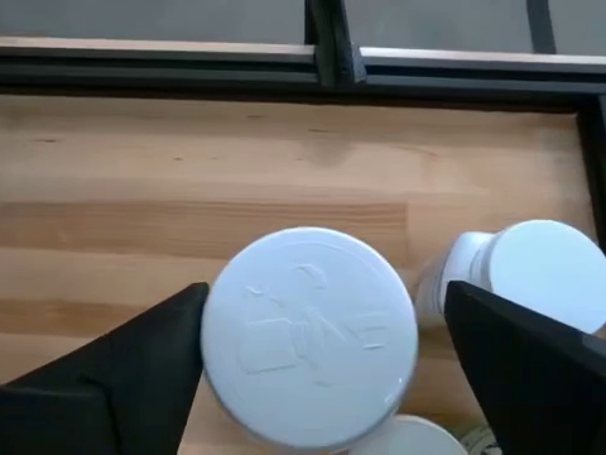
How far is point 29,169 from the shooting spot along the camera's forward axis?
0.23 metres

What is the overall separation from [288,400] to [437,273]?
99 millimetres

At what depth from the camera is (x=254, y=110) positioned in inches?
9.45

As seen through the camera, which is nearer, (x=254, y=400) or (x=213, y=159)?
(x=254, y=400)

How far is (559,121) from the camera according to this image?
0.23 meters

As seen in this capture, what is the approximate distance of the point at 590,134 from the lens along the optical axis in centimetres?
22.4

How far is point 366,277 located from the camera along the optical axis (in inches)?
3.55

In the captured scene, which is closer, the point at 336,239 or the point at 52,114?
the point at 336,239

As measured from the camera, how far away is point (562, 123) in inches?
9.19

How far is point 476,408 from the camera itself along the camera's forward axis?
7.47 inches

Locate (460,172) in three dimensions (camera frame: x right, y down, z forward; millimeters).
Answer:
(86, -30, 225)

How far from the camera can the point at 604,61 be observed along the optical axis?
227mm

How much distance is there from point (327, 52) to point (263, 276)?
0.17 m

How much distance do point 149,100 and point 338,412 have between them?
0.728 feet

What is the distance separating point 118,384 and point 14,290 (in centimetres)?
19.4

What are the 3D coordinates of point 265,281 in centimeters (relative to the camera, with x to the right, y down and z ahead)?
(-0.8, 1.2, 9.0)

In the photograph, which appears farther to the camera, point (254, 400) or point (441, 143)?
point (441, 143)
